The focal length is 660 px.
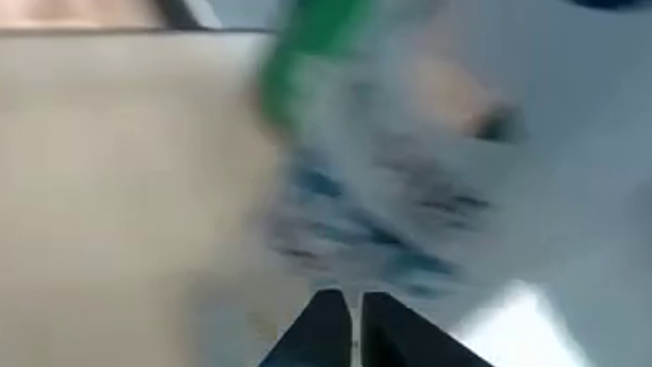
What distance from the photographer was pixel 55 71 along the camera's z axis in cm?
21.4

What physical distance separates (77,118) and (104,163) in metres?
0.019

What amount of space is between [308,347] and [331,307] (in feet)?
0.052

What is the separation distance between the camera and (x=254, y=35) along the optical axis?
27.1 centimetres

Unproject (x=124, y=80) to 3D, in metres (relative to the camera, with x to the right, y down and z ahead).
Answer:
(-0.070, -0.035, 0.226)

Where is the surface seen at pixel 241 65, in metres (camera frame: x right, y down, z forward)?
(-0.033, -0.045, 0.256)

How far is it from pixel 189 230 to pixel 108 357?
0.159 ft

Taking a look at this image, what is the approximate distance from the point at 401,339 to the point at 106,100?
16.3 centimetres

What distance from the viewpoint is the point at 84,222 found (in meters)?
0.186

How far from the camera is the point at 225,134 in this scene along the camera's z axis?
231mm

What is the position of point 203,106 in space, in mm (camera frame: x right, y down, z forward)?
(-44, -27, 234)

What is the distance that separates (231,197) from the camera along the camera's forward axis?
0.216 metres

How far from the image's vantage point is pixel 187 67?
0.243m

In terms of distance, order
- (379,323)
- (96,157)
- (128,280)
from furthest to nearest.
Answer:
(96,157) > (128,280) > (379,323)

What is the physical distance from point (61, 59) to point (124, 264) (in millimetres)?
80

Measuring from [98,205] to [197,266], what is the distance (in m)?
0.034

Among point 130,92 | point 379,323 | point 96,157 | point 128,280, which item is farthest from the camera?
point 130,92

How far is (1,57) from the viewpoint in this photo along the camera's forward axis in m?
0.209

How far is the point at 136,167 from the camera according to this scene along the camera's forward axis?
0.205m

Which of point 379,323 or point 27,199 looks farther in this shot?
point 27,199

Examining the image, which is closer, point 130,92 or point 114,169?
point 114,169

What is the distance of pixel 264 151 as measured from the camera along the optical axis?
0.234 m

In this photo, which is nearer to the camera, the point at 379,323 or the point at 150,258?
the point at 379,323
